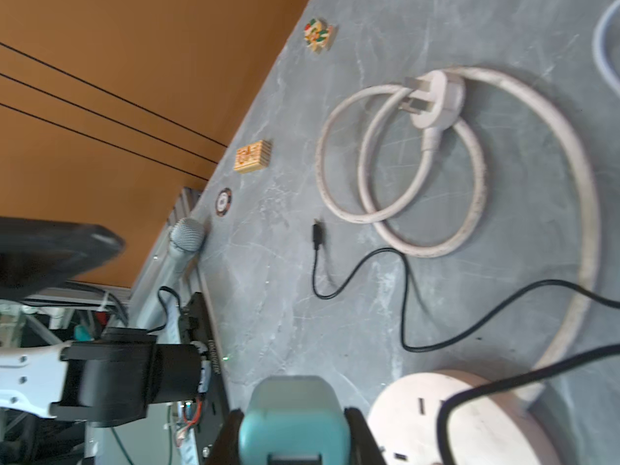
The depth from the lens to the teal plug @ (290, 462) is 7.4 centimetres.
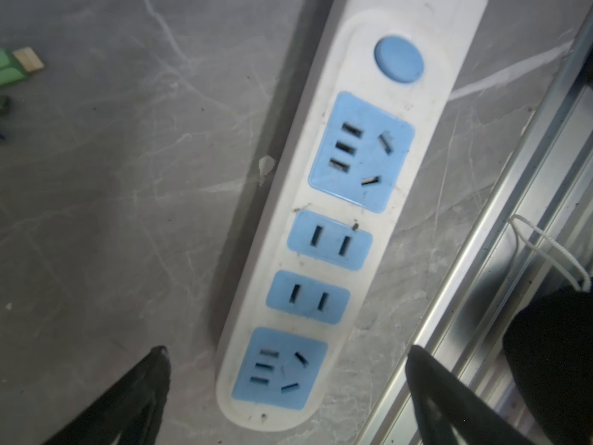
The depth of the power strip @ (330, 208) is 9.9 centimetres.
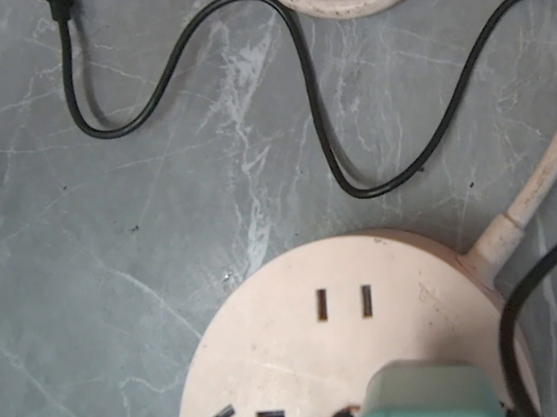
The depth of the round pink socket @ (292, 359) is 14.8 centimetres.
